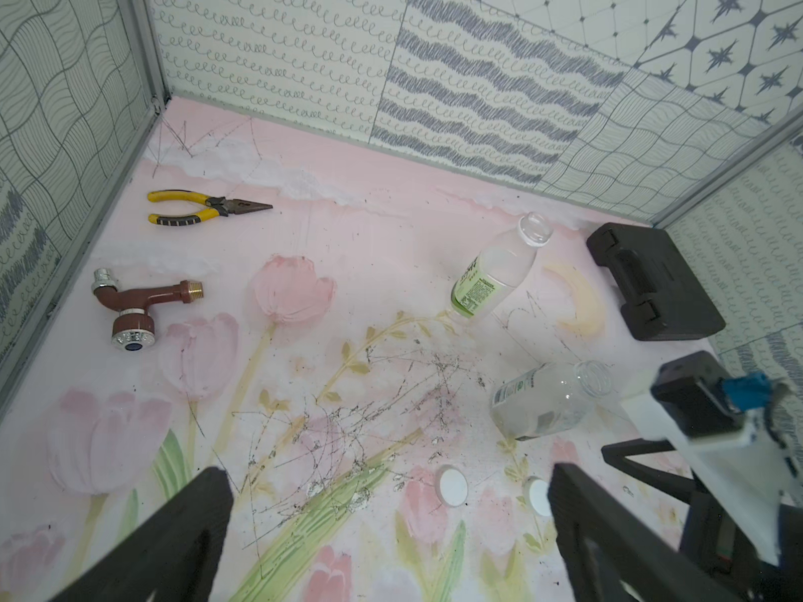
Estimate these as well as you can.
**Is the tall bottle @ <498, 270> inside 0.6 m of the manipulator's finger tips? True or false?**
True.

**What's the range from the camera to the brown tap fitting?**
0.359 m.

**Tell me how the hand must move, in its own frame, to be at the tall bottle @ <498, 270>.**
0.138 m right; 0.084 m down; 0.335 m forward.

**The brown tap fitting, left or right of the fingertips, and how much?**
0.273 m left.

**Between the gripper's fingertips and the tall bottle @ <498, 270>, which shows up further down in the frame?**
The gripper's fingertips.

